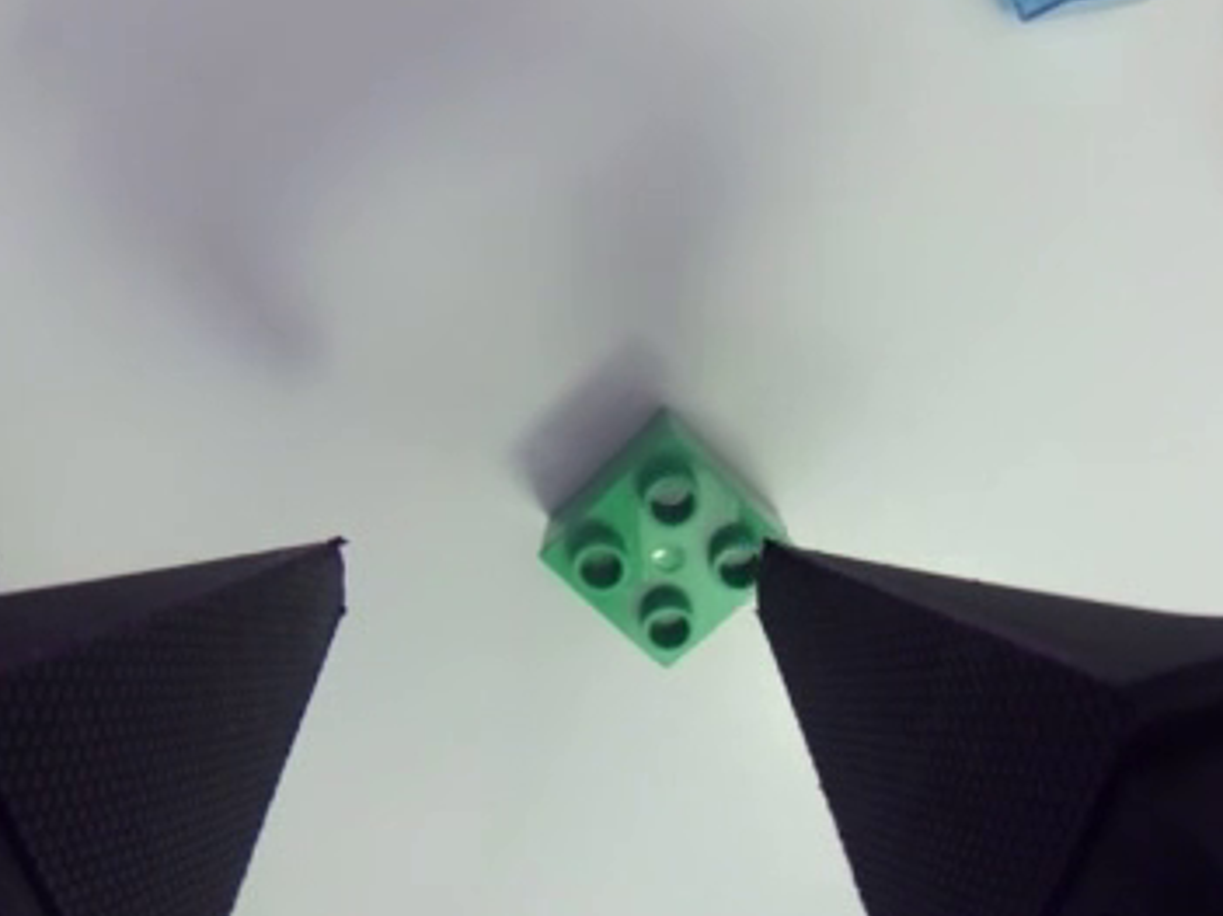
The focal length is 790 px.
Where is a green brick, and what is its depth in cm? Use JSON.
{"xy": [656, 534], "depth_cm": 12.3}
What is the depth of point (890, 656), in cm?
7.0
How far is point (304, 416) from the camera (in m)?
0.15
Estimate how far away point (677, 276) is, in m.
0.14
